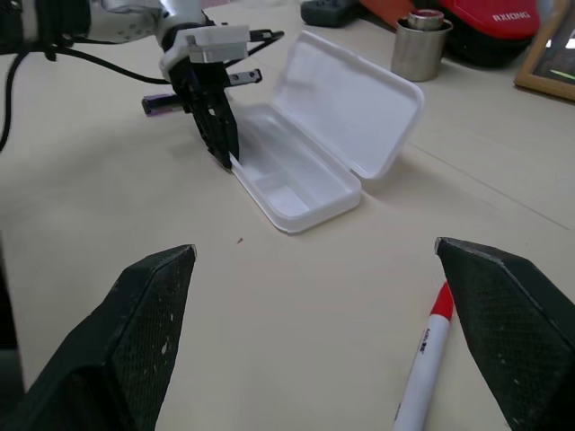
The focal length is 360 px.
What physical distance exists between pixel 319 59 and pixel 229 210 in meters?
0.197

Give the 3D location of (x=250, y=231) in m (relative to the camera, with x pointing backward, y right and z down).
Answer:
(-0.295, -0.027, 0.012)

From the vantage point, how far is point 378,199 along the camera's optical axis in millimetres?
325

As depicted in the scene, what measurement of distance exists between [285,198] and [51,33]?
246mm

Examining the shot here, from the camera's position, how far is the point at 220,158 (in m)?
0.352

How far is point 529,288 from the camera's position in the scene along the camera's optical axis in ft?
0.218

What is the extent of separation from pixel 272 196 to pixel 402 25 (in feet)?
1.146

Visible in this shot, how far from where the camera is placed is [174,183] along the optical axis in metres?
0.345

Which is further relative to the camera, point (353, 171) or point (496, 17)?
point (496, 17)

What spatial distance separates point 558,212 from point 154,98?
396mm

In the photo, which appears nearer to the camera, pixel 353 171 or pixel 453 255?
pixel 453 255

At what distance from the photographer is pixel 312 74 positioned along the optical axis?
0.390 metres

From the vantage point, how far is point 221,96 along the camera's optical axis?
349 millimetres

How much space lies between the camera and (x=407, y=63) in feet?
1.651

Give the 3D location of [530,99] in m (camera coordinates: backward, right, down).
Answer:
(-0.474, 0.334, -0.159)

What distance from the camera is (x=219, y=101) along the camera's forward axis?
0.348 m

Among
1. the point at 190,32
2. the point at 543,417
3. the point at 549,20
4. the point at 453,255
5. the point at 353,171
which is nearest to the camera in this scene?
the point at 543,417

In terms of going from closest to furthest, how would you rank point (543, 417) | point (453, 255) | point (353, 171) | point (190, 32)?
point (543, 417)
point (453, 255)
point (190, 32)
point (353, 171)

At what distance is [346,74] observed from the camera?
351mm

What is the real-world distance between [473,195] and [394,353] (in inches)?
7.40

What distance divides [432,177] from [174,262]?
320 mm

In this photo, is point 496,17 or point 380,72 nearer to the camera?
point 380,72

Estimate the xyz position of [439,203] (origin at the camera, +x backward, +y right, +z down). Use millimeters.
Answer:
(-323, 143, -12)
